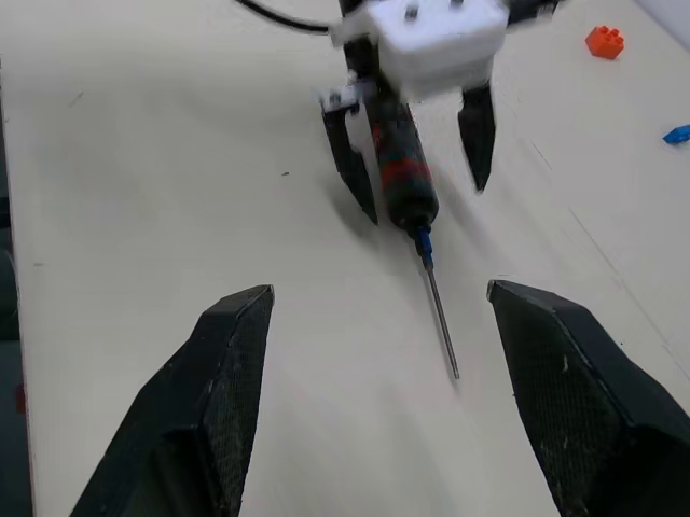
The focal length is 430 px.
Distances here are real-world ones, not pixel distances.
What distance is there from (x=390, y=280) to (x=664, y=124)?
420 mm

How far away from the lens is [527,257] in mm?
324

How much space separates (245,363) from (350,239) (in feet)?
0.71

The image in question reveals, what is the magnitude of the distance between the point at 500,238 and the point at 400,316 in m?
0.12

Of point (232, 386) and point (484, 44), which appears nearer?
point (232, 386)

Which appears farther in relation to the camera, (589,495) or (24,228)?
(24,228)

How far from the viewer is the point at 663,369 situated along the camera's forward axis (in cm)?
30.5

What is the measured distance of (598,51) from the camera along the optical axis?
0.50 metres

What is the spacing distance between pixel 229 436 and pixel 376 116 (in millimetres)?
260

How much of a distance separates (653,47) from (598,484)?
2.302 feet

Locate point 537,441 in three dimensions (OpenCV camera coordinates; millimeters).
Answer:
(37, 34, 79)

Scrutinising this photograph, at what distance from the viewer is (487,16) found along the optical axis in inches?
6.43

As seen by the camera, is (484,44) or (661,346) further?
(661,346)

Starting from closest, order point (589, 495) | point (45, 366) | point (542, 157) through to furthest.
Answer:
1. point (589, 495)
2. point (45, 366)
3. point (542, 157)

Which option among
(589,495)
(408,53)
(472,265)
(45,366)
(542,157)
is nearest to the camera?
(589,495)

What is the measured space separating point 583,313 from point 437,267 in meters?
0.22

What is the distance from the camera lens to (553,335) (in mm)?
72

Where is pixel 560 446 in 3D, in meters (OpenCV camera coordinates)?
(0.037, 0.032, 0.071)

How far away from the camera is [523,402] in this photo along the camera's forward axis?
8.5 cm

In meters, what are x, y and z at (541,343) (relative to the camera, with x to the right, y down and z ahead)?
(0.037, 0.015, 0.077)

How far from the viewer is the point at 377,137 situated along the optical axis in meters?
0.29

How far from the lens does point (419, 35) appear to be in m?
0.16

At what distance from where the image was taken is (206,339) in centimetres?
7.0
